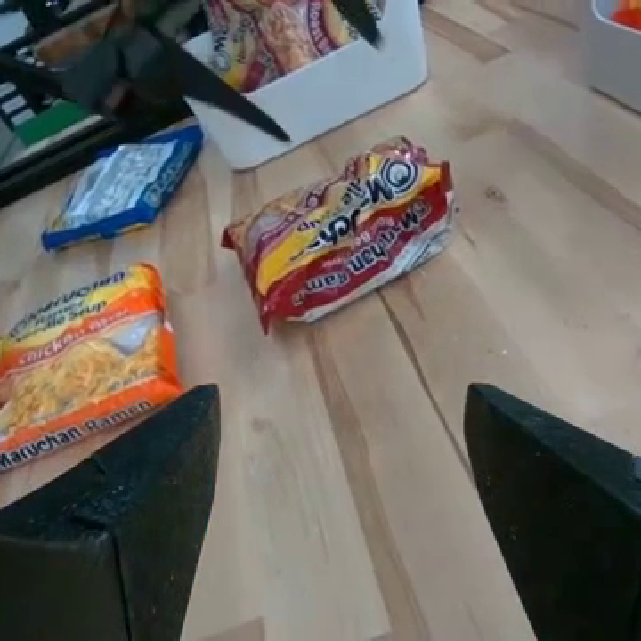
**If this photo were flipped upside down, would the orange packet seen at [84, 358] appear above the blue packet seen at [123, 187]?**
Yes

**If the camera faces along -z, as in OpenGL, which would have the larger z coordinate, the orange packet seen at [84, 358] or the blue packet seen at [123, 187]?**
The orange packet

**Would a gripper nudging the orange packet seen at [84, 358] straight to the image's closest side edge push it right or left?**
Left

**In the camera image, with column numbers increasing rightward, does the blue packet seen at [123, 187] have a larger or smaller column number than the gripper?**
Smaller

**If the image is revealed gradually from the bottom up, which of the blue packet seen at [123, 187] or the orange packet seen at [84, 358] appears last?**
The blue packet

